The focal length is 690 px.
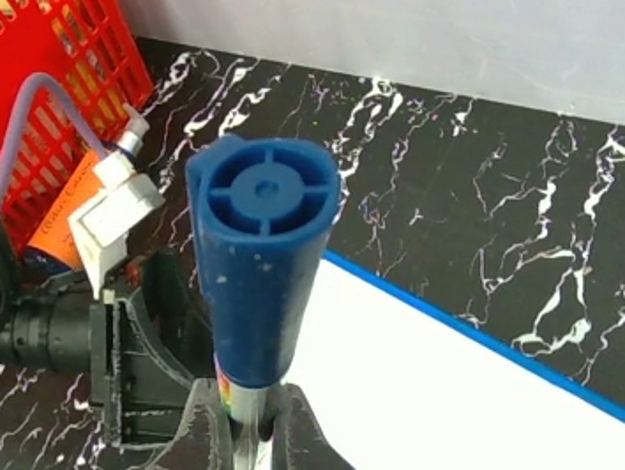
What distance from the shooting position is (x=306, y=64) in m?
0.721

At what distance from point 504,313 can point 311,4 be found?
321mm

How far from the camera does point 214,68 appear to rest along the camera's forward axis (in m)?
0.759

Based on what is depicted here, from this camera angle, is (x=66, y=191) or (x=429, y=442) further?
(x=66, y=191)

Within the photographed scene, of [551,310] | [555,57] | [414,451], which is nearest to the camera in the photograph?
[414,451]

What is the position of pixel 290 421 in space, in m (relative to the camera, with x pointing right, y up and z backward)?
(-0.004, -0.031, -0.114)

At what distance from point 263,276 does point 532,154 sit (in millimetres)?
561

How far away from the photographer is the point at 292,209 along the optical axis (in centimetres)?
6.8

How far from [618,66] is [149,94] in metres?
0.452

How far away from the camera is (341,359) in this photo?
423 mm

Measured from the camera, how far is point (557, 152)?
592mm

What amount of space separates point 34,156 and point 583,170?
19.11 inches

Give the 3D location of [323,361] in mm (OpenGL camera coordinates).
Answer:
(7, -79, -430)

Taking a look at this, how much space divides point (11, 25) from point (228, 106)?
0.226 metres

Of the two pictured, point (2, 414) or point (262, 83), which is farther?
point (262, 83)

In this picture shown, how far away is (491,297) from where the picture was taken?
53.8 cm

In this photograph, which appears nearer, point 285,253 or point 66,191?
point 285,253

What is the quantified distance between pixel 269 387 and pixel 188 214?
0.566 metres

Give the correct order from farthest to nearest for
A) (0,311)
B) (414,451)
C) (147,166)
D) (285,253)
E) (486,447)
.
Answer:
(147,166) > (0,311) > (414,451) > (486,447) > (285,253)

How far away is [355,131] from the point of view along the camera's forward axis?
2.168 feet

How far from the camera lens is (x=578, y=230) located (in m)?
0.550

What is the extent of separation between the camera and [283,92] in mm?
711

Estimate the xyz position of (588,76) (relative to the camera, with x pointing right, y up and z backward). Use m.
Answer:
(0.213, 0.121, -0.565)
